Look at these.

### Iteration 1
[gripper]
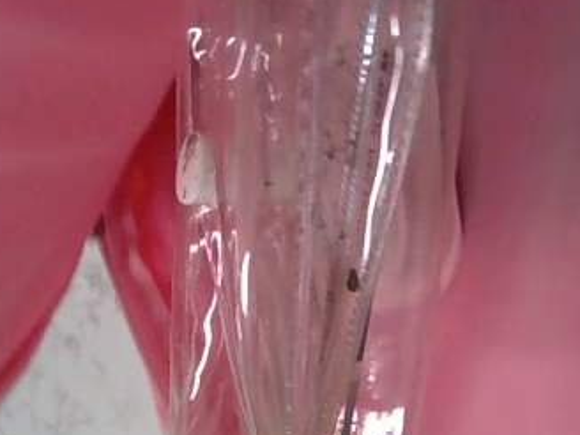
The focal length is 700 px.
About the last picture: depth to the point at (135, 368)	42.7 cm

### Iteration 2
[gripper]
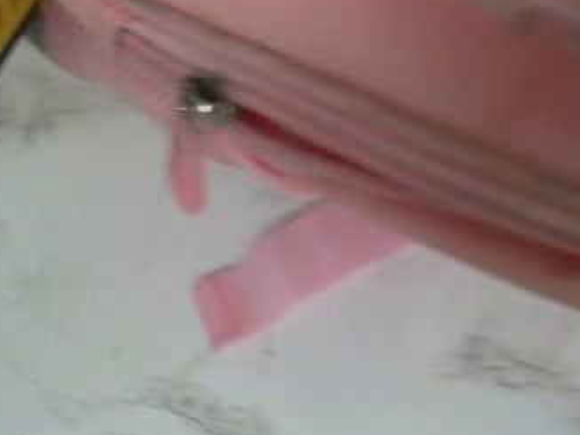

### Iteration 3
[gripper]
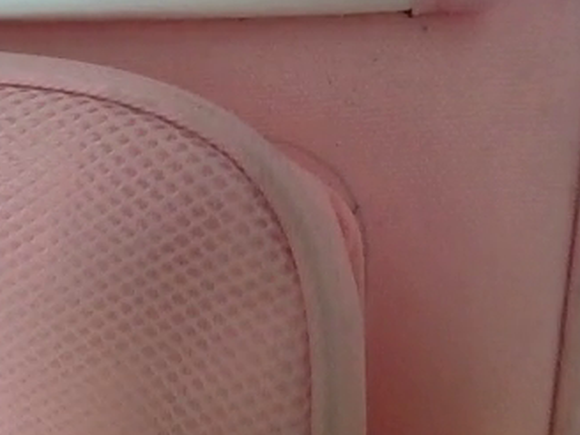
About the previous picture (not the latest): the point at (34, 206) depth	31.1 cm
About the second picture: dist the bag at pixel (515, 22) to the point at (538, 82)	1.0 cm
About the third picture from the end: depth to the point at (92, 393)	46.4 cm
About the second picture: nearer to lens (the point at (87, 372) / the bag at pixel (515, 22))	the bag at pixel (515, 22)
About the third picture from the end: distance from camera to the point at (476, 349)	18.4 cm
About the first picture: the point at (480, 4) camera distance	18.0 cm
